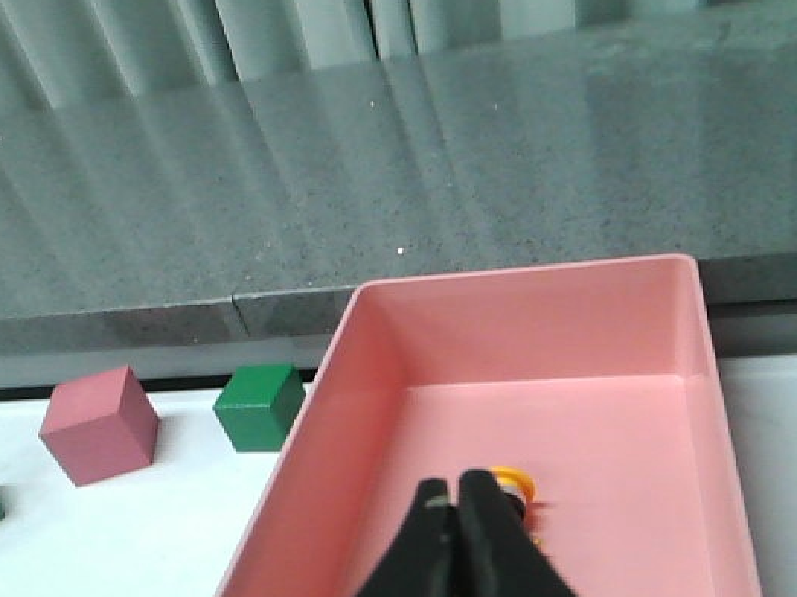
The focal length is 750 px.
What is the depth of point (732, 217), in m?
0.54
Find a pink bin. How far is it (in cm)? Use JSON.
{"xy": [569, 373], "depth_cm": 57.0}
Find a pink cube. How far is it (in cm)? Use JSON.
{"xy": [98, 428], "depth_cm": 56.1}
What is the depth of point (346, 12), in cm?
107.4
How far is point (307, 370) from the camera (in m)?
0.64
